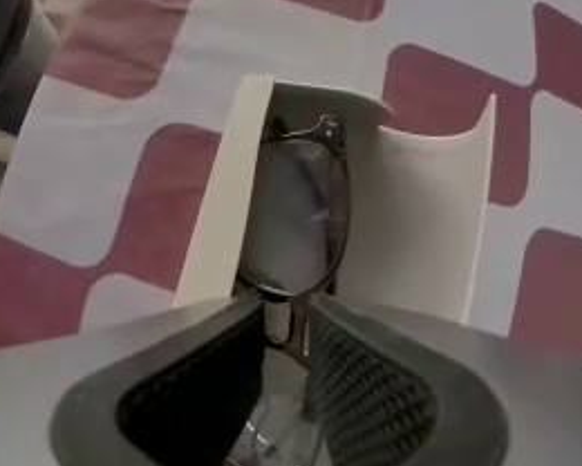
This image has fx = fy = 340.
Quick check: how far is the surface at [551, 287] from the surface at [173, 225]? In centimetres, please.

18.5

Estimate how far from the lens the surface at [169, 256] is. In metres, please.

0.133

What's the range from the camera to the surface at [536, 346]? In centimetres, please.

15.9

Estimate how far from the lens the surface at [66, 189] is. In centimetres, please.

12.6

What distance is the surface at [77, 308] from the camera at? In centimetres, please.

13.0

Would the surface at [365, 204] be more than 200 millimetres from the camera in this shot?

no

